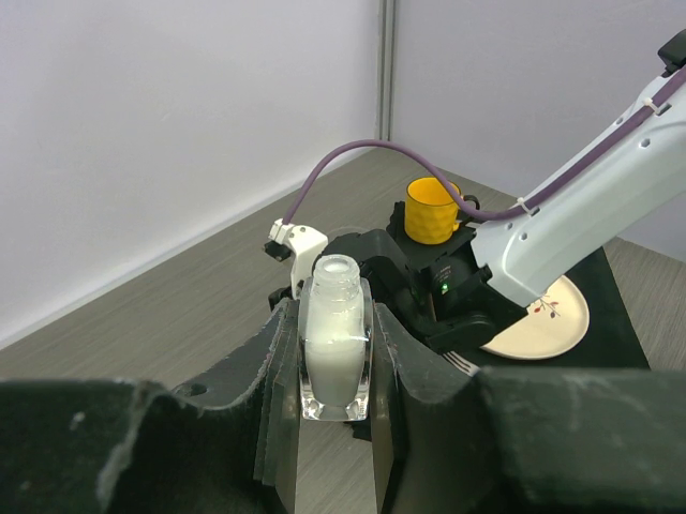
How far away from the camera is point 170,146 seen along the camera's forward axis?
0.669 metres

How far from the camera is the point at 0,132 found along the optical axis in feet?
1.651

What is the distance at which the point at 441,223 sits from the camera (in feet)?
2.243

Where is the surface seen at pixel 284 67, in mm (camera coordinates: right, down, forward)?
(-109, -349, 764)

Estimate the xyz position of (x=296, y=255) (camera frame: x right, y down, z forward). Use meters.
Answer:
(-0.046, -0.004, 0.406)

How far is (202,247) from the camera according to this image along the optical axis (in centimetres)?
73.5

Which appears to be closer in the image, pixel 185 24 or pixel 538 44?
pixel 185 24

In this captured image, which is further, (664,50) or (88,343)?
(88,343)

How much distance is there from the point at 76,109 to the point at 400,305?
51.2 centimetres

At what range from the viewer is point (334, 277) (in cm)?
11.4

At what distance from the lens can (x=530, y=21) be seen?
70.5 cm

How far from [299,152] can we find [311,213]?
0.527 feet

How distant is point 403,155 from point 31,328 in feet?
2.563

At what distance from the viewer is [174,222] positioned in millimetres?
733

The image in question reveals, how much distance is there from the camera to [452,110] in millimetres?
890

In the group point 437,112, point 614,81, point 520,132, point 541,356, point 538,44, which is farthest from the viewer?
point 437,112

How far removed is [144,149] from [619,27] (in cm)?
74.1

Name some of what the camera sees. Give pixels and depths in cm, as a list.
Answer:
- uncapped polish bottle (334, 369): 11.0 cm
